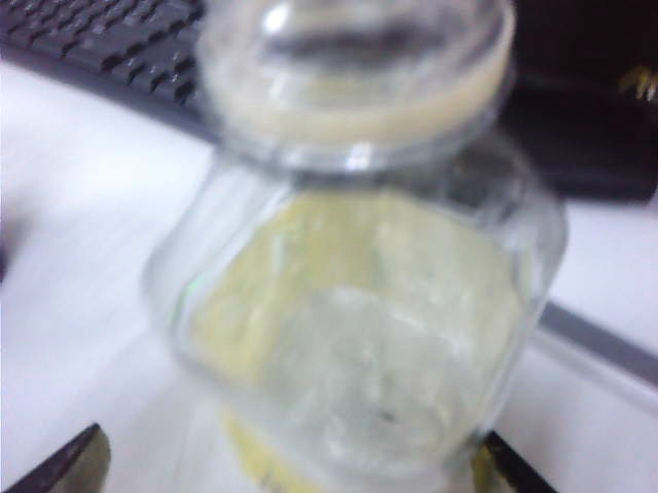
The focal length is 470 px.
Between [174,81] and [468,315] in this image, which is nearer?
[468,315]

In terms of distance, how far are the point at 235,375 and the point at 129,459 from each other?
0.048m

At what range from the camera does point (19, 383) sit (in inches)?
7.63

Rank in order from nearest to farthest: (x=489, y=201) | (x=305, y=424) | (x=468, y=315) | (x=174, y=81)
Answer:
(x=305, y=424)
(x=468, y=315)
(x=489, y=201)
(x=174, y=81)

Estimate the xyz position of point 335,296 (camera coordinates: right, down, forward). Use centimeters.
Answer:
(0.0, 2.3, 20.5)

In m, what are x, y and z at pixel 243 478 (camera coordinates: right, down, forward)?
(-0.033, 0.084, 0.169)

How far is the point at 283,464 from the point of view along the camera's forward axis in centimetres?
16.3

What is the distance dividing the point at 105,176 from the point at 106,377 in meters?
0.131

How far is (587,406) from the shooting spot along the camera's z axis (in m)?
0.181

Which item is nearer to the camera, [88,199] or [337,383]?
[337,383]

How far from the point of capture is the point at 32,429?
0.595 feet

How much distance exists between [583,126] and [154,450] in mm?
240

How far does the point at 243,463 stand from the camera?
170 mm

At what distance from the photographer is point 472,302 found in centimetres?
20.2

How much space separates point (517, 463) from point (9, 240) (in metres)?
0.261

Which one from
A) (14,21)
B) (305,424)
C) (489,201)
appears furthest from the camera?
(14,21)

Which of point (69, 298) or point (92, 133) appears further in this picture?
point (92, 133)

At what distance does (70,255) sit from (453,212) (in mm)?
192

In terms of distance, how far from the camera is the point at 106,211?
0.841 feet

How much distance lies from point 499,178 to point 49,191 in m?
0.247

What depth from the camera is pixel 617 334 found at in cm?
19.5

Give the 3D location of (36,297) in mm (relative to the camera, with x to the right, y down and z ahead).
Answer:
(-141, 25, 221)

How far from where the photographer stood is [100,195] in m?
0.265
